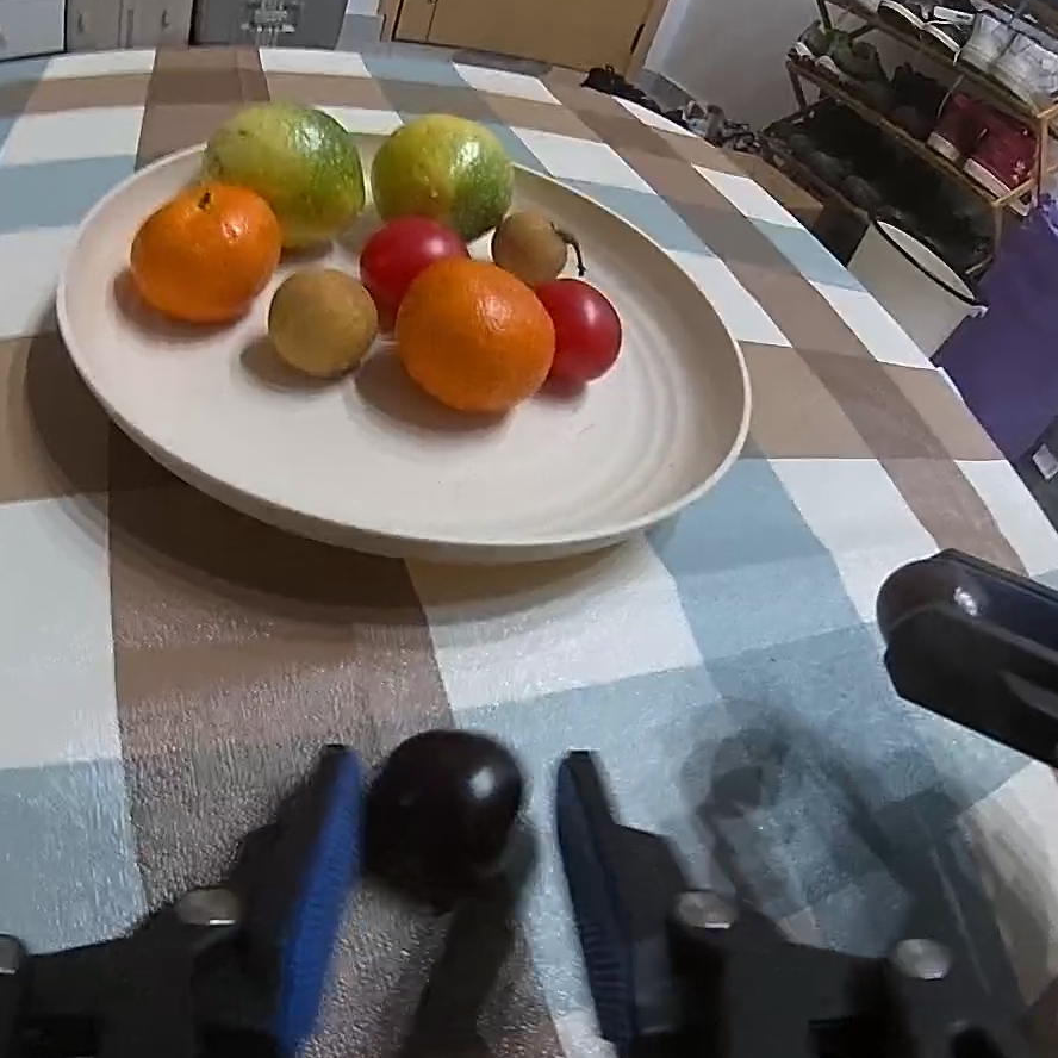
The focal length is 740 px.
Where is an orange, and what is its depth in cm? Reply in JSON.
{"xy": [473, 330], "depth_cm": 18.8}
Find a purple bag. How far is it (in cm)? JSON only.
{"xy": [1035, 313], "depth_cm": 102.7}
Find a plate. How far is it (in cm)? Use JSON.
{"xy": [367, 465], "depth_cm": 19.4}
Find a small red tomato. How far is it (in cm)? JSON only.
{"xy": [579, 309], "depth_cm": 21.6}
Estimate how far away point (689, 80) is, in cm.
237.8
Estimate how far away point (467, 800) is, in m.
0.13
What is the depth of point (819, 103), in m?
1.55
